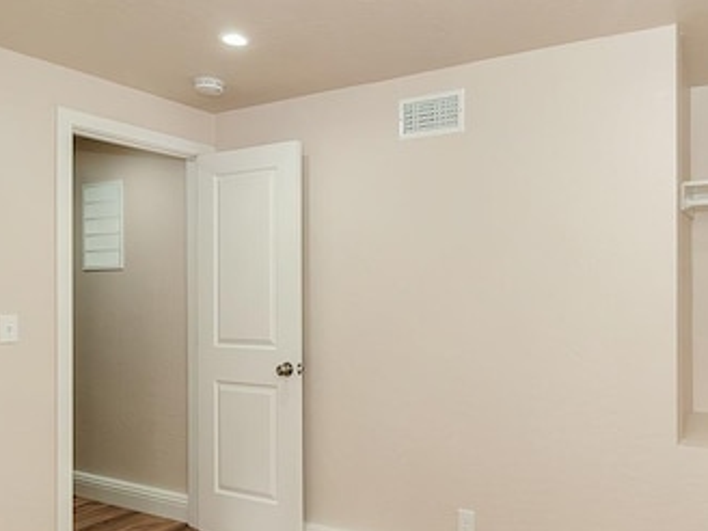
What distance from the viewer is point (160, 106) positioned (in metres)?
3.67

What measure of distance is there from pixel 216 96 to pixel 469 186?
1548mm

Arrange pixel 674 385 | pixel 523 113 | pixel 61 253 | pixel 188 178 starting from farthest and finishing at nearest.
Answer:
pixel 188 178 > pixel 61 253 > pixel 523 113 > pixel 674 385

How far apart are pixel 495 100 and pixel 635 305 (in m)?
1.14

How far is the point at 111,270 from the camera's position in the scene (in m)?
4.46

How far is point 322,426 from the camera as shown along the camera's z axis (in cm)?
337

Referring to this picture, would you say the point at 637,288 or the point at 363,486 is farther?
the point at 363,486

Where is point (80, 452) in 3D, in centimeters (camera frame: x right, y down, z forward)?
(-186, 132, 464)

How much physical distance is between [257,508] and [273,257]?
1.37 meters

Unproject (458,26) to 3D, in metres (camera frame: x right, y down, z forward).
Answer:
(0.44, -0.96, 2.50)

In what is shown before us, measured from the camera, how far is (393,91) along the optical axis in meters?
3.17

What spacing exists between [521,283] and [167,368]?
96.4 inches

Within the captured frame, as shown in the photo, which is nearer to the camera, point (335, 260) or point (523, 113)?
point (523, 113)

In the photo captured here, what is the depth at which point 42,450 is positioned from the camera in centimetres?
312

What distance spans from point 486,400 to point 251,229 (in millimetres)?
1605

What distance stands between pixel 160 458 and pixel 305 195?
1.98 meters

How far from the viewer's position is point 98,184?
451 centimetres

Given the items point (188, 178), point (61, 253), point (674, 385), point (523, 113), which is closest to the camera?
point (674, 385)

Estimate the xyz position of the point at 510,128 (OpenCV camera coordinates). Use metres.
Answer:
(0.73, -0.63, 2.77)

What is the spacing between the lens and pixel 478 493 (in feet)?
9.11

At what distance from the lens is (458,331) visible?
289 cm

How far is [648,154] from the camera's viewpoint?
238 centimetres

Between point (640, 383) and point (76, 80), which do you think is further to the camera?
point (76, 80)
